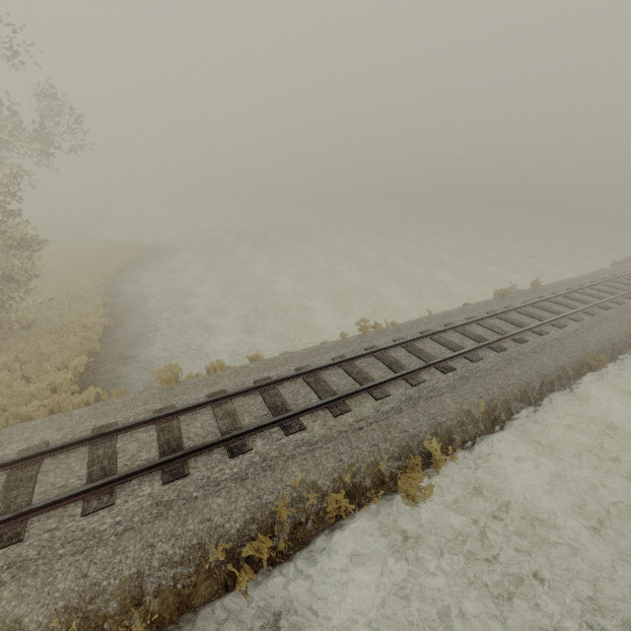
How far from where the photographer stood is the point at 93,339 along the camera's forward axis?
13.5 m

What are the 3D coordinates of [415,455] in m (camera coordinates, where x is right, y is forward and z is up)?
(2.51, 7.91, -3.50)

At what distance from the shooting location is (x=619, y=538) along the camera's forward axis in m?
6.87

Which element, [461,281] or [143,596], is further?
[461,281]

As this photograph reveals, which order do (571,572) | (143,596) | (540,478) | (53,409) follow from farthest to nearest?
(53,409), (540,478), (571,572), (143,596)

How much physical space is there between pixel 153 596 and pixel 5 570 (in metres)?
2.50

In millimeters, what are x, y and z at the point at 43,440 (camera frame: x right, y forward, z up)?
(-6558, 7617, -3011)

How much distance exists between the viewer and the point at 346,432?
8.11 meters

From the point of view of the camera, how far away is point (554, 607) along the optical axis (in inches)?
224

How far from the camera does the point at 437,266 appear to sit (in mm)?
26484

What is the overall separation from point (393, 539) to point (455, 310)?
11.5m

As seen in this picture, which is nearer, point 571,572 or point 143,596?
point 143,596

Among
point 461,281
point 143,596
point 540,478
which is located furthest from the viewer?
point 461,281

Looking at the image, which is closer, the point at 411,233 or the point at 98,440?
the point at 98,440

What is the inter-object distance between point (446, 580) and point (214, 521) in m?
4.57

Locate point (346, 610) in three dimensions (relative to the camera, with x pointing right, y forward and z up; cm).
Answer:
(54, 552, -516)

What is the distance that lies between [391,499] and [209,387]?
19.4 ft

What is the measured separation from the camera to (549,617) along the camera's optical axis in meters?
5.56

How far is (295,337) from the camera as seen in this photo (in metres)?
14.6
